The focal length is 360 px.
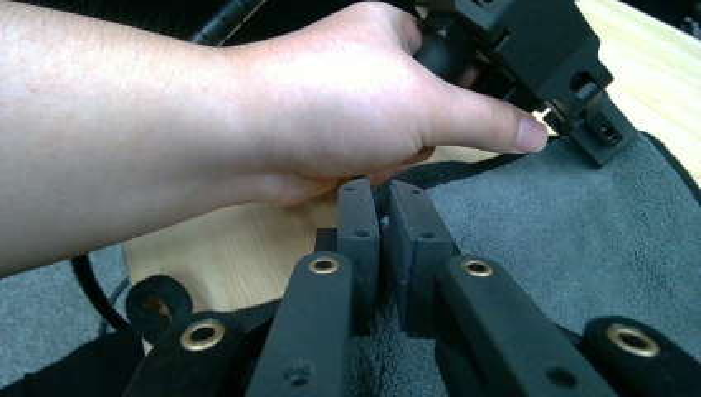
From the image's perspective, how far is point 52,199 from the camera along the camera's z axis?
116mm

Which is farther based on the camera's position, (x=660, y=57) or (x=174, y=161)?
(x=660, y=57)

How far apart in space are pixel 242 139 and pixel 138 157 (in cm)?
3.5

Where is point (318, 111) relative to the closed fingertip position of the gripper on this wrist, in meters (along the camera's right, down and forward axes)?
(-0.020, -0.038, 0.020)

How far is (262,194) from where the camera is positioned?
0.516ft

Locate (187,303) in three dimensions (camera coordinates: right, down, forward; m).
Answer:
(-0.076, 0.049, 0.167)

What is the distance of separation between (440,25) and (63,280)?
88.9 centimetres

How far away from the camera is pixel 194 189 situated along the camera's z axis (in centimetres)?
13.9

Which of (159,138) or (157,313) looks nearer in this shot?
(159,138)

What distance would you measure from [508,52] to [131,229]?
162mm

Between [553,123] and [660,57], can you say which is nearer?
[553,123]

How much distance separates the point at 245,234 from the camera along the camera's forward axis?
0.199 metres

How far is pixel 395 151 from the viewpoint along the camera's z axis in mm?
145

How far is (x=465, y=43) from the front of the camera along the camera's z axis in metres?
0.155

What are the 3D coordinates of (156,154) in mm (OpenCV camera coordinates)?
(-67, -15, 123)

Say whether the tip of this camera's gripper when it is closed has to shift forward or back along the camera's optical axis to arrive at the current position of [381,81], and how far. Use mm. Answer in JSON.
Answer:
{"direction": "forward", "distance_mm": 22}

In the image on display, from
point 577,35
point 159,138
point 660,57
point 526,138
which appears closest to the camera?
point 159,138

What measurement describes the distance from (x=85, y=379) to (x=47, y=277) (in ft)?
2.255

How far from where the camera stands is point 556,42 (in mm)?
141

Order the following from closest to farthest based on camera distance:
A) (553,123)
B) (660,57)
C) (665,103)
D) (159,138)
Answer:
(159,138) → (553,123) → (665,103) → (660,57)

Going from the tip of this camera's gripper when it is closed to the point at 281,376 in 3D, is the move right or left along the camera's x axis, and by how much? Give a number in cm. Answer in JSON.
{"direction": "left", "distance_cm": 1.8}

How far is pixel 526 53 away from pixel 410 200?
91 mm

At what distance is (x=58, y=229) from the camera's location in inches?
4.85

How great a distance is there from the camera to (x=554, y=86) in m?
0.151

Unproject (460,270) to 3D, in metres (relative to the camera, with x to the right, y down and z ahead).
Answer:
(0.022, 0.014, 0.070)

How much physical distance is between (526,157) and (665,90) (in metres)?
0.251

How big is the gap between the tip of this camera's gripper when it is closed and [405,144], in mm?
45
